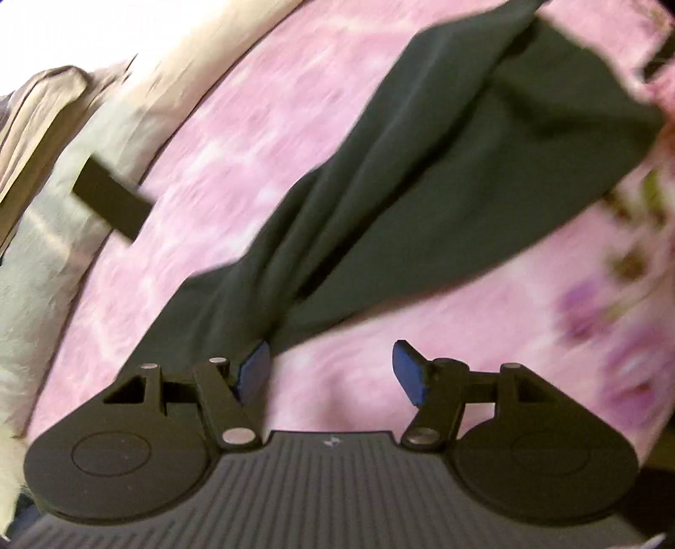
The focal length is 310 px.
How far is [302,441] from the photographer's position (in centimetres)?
6.2

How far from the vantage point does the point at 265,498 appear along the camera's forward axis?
0.142 ft

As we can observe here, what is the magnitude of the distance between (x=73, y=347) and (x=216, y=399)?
1.828 ft

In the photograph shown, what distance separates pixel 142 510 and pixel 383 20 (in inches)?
20.61

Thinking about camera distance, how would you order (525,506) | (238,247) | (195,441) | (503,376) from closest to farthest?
(525,506) < (195,441) < (503,376) < (238,247)

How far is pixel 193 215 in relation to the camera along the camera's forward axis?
0.349 m

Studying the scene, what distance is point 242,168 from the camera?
33.9 centimetres

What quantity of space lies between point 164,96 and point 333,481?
528 mm

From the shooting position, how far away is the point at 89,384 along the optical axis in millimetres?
369

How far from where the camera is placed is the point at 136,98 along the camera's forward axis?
357 mm

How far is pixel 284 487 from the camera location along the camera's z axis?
0.152ft

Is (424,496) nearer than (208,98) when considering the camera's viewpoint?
Yes

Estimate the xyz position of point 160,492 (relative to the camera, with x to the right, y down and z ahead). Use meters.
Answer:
(-0.032, 0.037, 0.040)

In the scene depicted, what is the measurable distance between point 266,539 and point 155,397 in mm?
57

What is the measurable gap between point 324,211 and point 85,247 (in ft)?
1.474

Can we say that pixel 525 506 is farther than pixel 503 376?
No

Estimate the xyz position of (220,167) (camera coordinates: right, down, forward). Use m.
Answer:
(-0.148, -0.144, 0.354)

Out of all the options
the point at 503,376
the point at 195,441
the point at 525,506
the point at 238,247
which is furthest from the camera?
the point at 238,247

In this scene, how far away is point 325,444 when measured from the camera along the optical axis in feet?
0.197

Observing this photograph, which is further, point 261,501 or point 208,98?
point 208,98

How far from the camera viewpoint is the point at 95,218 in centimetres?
37.8

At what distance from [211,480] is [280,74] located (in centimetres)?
46.0

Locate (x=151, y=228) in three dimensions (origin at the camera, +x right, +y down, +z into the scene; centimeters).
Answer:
(-26.0, -7.7, 37.6)
